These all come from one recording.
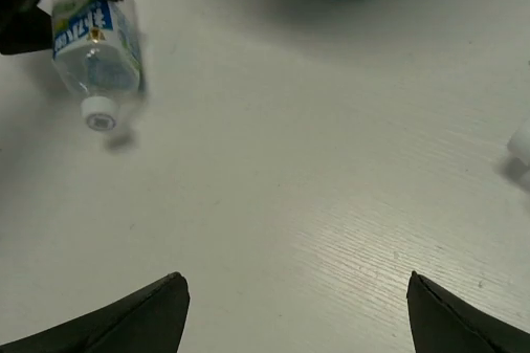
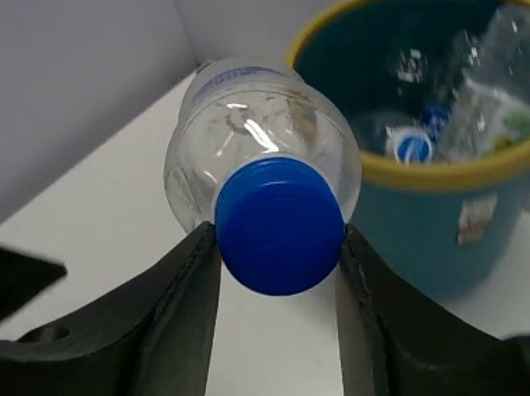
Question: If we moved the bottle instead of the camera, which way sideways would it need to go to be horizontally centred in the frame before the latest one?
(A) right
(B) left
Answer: A

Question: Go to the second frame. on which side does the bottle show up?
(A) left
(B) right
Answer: B

